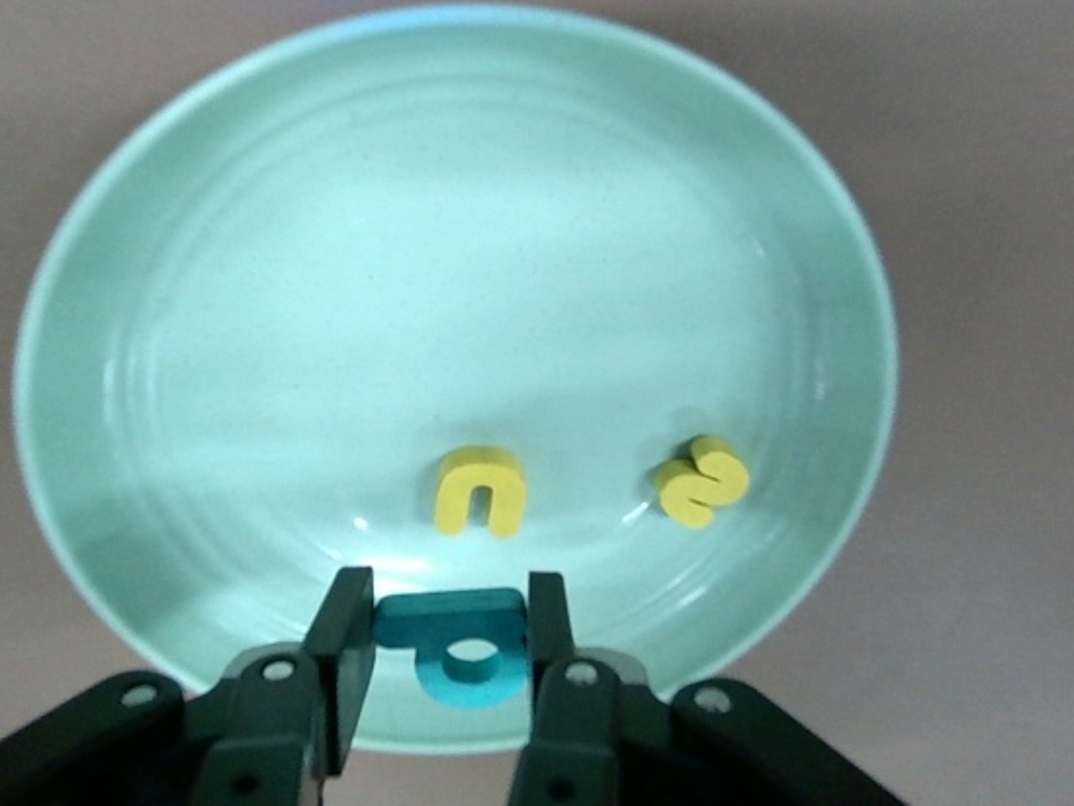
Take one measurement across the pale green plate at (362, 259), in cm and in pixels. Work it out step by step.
Real span ≈ 18.6 cm
Edges: (18, 345), (895, 352)
Span in pixels = √((895 - 18)² + (352 - 345)²) = 877 px
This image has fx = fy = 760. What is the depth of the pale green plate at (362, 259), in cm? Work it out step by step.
Depth = focal length · real span / span in pixels = 760 · 18.6 / 877 = 16.1 cm
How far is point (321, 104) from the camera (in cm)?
14.9
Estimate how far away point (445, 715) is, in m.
0.222
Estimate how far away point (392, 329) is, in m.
0.181
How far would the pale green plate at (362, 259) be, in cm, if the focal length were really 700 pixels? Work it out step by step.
Depth = focal length · real span / span in pixels = 700 · 18.6 / 877 = 14.8 cm
